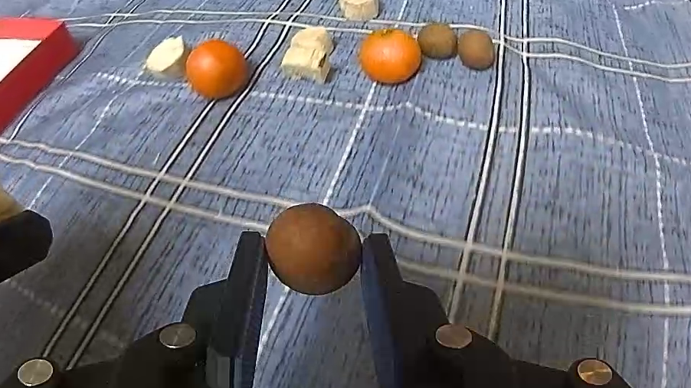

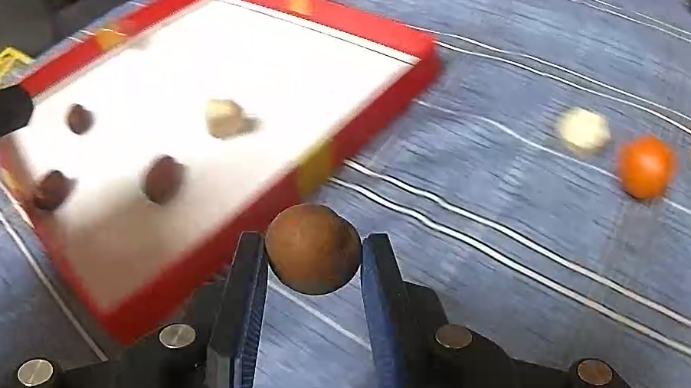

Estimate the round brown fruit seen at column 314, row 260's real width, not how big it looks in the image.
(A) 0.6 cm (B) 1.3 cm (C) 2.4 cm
C
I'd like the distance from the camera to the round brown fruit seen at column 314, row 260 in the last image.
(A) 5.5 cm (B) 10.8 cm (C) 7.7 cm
B
